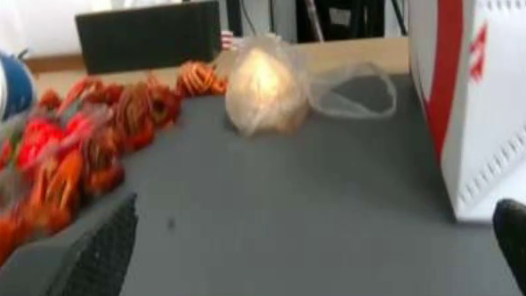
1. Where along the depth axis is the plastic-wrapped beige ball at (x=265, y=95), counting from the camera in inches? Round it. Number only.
17
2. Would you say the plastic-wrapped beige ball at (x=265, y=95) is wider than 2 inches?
yes
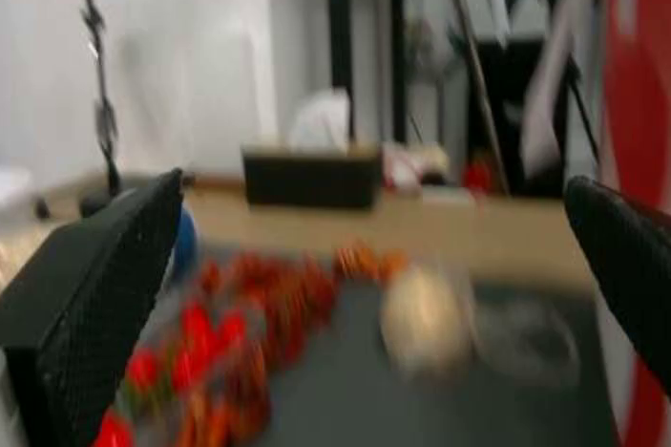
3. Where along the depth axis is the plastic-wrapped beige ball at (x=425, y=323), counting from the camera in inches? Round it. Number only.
16
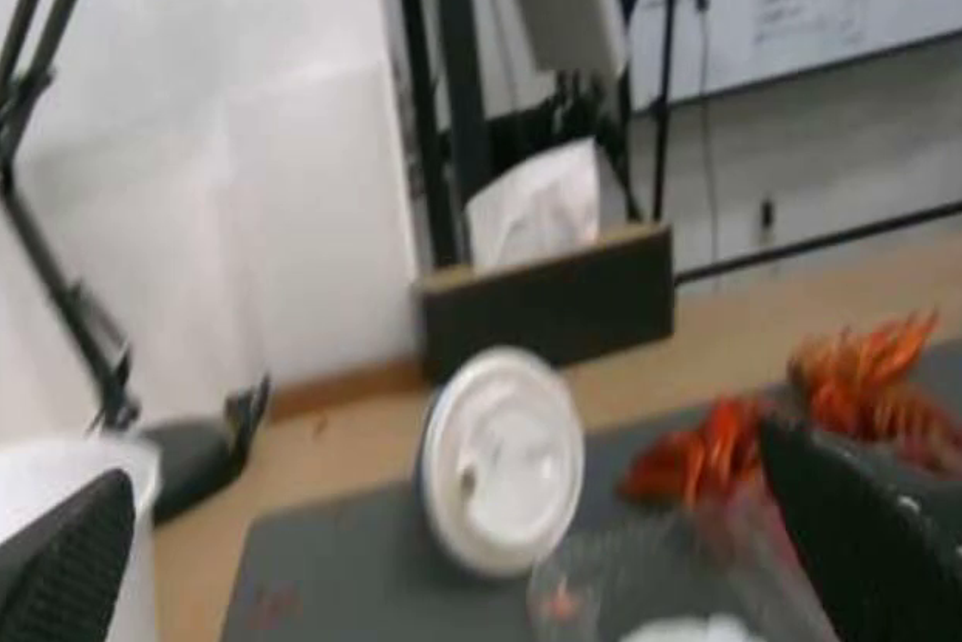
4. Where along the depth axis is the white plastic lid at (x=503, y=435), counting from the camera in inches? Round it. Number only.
16
